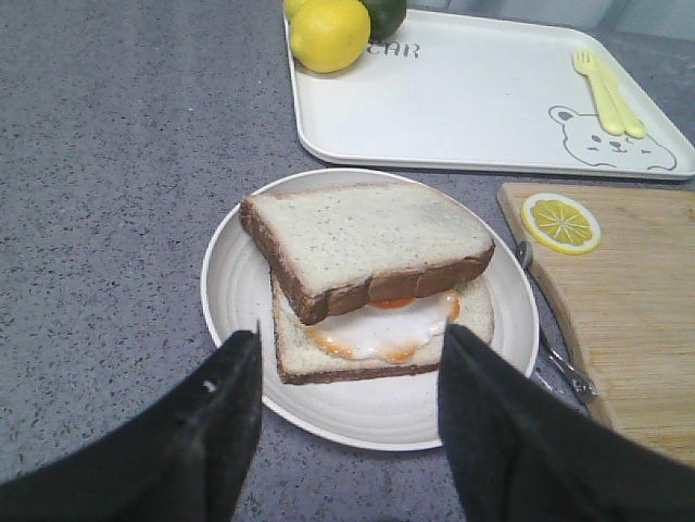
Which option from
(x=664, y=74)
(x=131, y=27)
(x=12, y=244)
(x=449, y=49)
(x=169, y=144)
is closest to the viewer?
(x=12, y=244)

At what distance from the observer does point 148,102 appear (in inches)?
17.06

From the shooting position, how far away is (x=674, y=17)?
74.6 cm

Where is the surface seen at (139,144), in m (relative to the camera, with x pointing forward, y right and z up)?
(0.399, -0.156, 0.069)

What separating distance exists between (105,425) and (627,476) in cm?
25.5

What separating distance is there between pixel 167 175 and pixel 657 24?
71.7cm

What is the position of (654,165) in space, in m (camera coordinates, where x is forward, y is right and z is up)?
(0.498, 0.284, 0.066)

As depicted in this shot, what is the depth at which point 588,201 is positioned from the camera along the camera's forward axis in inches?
16.58

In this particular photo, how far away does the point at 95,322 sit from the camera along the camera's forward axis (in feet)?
0.970

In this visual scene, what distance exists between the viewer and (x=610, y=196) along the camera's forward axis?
0.432 metres

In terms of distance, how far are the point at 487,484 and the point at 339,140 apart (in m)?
0.374

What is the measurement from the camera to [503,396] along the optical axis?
8.5 cm

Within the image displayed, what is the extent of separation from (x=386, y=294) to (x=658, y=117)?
421 millimetres

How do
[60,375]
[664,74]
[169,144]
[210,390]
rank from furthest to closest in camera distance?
[664,74], [169,144], [60,375], [210,390]

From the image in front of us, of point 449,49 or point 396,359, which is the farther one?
point 449,49

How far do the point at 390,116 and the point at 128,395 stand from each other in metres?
0.317

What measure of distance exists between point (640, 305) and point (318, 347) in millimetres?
221

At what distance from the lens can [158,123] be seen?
41.9 centimetres

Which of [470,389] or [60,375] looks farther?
[60,375]

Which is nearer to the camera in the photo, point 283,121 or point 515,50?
point 283,121

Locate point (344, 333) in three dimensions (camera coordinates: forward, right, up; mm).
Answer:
(293, -2, -53)

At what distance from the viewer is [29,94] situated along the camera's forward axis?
41.5 cm

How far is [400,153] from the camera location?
1.456 feet
